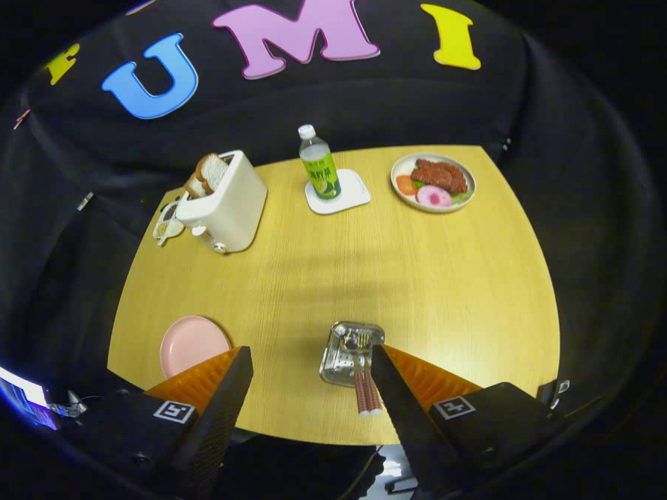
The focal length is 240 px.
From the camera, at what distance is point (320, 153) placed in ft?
1.436

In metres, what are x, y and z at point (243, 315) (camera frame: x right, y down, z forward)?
(-0.182, 0.153, 0.457)

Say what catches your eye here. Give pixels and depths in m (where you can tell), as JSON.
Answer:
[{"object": "green label", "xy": [319, 171], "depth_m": 0.467}, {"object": "shiny wire cutlery holder", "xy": [345, 349]}, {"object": "small white square coaster", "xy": [352, 196], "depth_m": 0.556}, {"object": "round pink plate", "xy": [191, 343], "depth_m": 0.433}]

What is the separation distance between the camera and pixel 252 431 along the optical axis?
31.6 cm

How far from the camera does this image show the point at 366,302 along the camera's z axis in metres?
0.418

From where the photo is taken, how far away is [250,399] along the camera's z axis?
35.6 centimetres

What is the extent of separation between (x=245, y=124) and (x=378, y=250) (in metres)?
0.552

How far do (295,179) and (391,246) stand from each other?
0.376m

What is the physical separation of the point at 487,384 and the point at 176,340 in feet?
2.080

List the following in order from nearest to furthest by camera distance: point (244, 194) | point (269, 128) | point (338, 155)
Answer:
point (244, 194), point (269, 128), point (338, 155)

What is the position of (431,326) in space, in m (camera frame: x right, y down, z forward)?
(0.165, 0.143, 0.368)

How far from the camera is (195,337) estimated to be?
0.440m

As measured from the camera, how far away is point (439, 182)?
0.494 metres

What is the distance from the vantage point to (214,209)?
0.425 meters

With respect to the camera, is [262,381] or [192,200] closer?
[262,381]

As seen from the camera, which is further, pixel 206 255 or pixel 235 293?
pixel 206 255

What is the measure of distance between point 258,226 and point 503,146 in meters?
0.868

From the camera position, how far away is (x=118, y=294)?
0.793 metres
